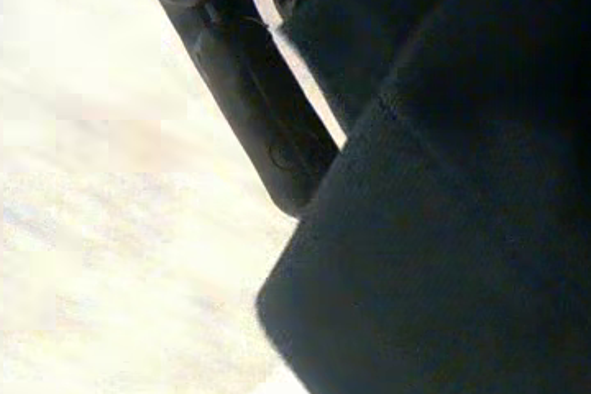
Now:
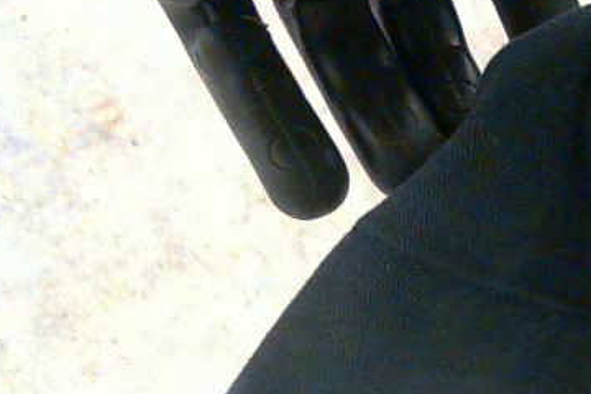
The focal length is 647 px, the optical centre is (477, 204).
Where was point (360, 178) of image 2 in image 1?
hidden
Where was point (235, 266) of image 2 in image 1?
[68, 218]
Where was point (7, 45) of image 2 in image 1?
out of view
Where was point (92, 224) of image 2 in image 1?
out of view
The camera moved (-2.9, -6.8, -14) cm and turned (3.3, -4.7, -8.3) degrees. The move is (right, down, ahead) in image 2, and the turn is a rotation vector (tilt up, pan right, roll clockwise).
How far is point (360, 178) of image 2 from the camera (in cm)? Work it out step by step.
In image 1: hidden, so can't triangulate
Depth ≈ 70.7 cm
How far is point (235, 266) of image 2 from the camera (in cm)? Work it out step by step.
In image 1: (68, 218)
Lens distortion: small
Corrected for the turn = (68, 218) rotated by (-3.3, 4.7, 8.3) degrees = (138, 201)
Disparity in x = 138 − 235 = -97 px
Pixels from centre = 138 − 477 = -339 px
Depth = (focal length × move right − pixels from centre × move ahead) ÷ disparity = (647 × (-2.9) − (-339) × (-14)) ÷ (-97) = (-1876.3 − 4746) ÷ (-97) = -6622.3 ÷ (-97) = 68.3 cm
